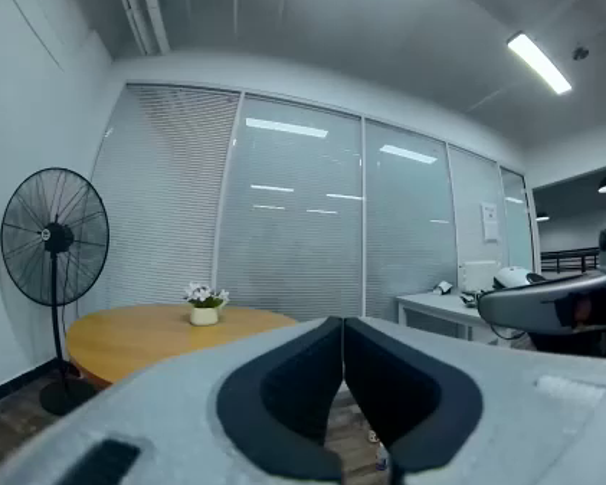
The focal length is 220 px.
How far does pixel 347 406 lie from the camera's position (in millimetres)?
1379

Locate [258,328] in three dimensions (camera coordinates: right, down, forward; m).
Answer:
(-0.206, 0.390, 0.973)

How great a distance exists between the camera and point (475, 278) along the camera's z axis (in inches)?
56.03

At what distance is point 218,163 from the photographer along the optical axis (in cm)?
148.7

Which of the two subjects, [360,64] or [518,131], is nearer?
[360,64]

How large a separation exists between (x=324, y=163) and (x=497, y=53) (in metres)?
2.769

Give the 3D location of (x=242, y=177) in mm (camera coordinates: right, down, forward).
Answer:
(-444, -457, 1519)

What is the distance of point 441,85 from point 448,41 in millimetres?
599

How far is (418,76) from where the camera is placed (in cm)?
192.9

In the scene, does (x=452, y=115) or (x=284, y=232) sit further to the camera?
(x=452, y=115)

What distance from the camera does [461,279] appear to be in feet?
6.021

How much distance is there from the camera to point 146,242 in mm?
1368

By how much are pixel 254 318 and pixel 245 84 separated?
1762mm

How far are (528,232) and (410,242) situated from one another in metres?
2.613

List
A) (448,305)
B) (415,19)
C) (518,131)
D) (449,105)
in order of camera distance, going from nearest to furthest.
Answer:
(448,305) < (415,19) < (449,105) < (518,131)

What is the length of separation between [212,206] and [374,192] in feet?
4.183

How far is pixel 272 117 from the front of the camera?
158.0 centimetres

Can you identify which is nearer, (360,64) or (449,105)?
(360,64)

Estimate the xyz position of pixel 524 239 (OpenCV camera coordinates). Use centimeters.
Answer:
(329.4, 7.3, 226.2)

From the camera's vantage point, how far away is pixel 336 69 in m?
1.704

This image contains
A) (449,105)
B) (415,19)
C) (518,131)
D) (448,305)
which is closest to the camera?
(448,305)

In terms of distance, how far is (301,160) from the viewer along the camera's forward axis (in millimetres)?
1611

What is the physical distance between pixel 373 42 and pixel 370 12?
387mm
